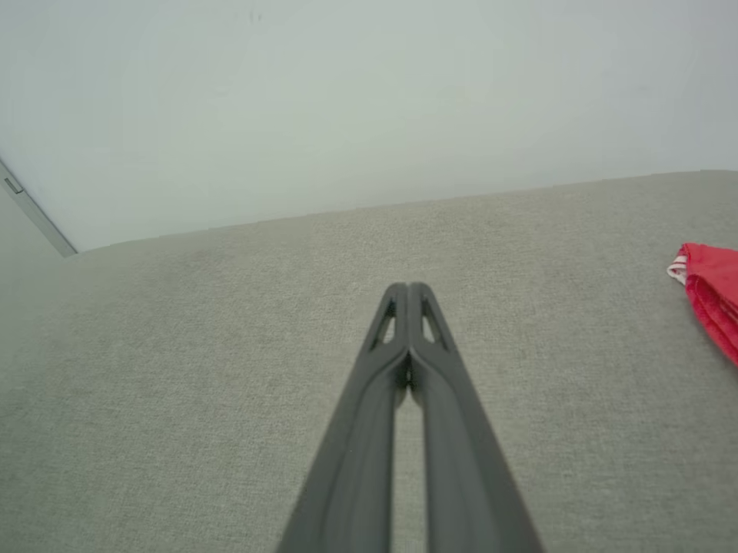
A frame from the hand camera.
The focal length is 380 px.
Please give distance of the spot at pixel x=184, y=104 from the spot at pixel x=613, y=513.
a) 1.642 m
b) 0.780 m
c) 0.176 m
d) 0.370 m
b
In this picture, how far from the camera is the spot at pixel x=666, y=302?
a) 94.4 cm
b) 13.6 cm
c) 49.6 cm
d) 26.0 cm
d
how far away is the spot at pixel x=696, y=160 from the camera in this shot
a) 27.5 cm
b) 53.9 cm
b
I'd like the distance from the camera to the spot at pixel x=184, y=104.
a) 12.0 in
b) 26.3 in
b
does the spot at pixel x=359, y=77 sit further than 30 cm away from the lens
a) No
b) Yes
b
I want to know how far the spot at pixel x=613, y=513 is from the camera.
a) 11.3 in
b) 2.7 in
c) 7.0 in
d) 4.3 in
c
